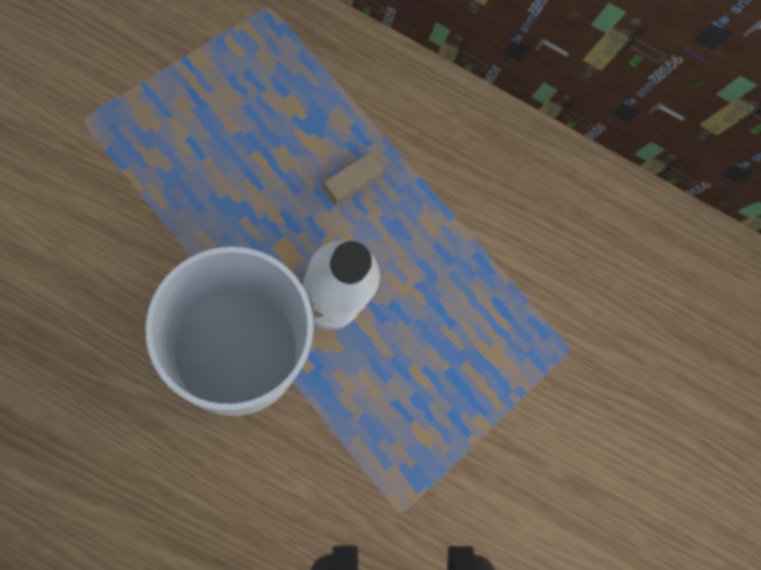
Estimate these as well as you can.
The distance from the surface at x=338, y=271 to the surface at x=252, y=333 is 151 mm.
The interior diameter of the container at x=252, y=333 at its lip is 107 mm.
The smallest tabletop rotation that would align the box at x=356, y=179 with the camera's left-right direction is 37°.
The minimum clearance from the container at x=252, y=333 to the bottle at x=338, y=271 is 12 mm.
